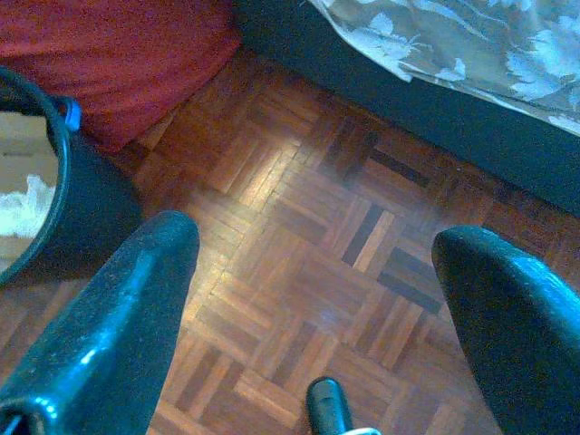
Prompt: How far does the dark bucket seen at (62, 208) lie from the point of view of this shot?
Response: 411 mm.

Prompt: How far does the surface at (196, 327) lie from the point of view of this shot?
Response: 662 mm.

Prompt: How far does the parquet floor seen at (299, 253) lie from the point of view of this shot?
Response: 678 mm.

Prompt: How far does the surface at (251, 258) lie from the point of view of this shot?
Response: 679 mm.

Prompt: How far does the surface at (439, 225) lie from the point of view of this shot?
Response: 681 mm.

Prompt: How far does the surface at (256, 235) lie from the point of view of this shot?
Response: 686 mm.

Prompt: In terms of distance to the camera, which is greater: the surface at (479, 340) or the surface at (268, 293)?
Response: The surface at (268, 293).

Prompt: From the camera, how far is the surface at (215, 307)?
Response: 666 mm.

